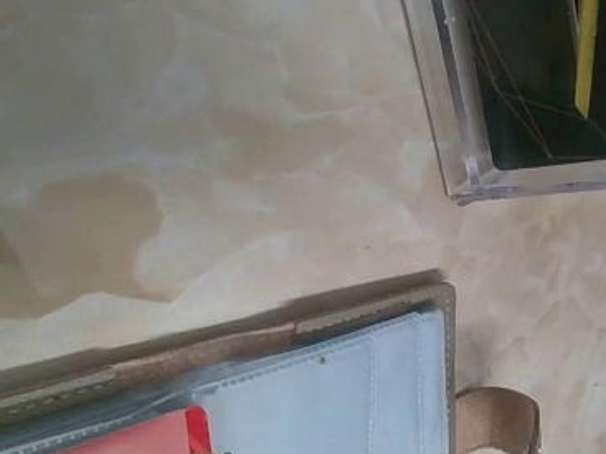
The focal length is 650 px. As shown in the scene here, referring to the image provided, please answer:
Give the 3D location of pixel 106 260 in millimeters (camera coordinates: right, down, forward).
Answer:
(-39, 7, 134)

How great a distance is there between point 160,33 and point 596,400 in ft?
0.742

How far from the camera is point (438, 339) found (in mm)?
183

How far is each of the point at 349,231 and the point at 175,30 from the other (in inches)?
2.56

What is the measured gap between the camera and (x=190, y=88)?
14.1cm

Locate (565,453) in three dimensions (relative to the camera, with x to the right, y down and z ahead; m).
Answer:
(0.106, 0.091, 0.249)

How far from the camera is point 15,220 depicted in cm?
12.4

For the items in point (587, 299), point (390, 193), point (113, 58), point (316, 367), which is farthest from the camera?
point (587, 299)

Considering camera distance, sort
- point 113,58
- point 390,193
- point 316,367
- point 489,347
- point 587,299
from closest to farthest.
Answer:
point 113,58, point 316,367, point 390,193, point 489,347, point 587,299

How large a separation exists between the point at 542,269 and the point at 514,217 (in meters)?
0.027

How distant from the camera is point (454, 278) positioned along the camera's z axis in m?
0.197

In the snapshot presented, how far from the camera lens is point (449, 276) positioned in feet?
0.643

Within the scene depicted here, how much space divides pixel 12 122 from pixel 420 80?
10.4 cm

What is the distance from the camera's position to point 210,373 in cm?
14.2

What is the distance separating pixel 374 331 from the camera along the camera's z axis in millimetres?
168

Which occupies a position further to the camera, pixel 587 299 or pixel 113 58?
pixel 587 299

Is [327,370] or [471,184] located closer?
[327,370]

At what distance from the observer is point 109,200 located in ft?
0.439

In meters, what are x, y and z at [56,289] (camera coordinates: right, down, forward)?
(-0.047, 0.012, 0.129)

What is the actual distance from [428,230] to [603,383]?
0.134 metres

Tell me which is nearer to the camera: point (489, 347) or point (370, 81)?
point (370, 81)

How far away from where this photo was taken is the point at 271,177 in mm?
155
